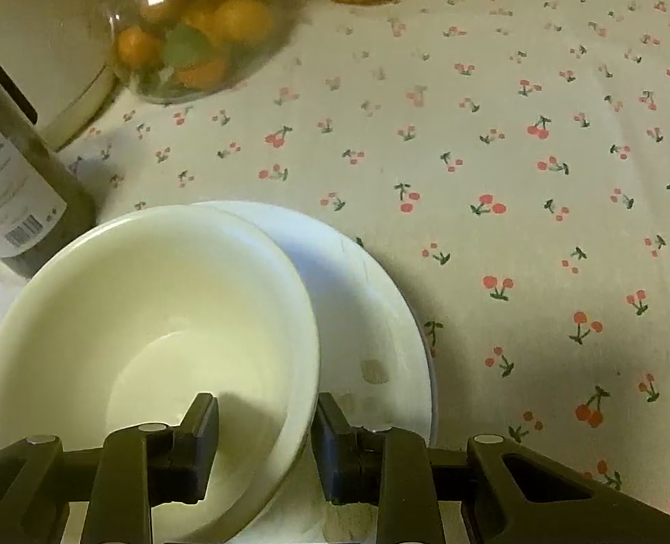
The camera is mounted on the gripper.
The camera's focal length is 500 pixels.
- which of pixel (251,268) and pixel (646,42) does the camera see from farther away
- pixel (646,42)
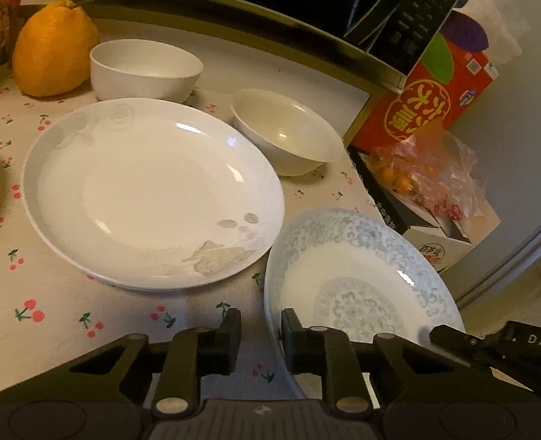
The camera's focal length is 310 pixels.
- which of pixel (437,129) and the cherry-print cloth at (38,294) does the camera see from farther away
- pixel (437,129)
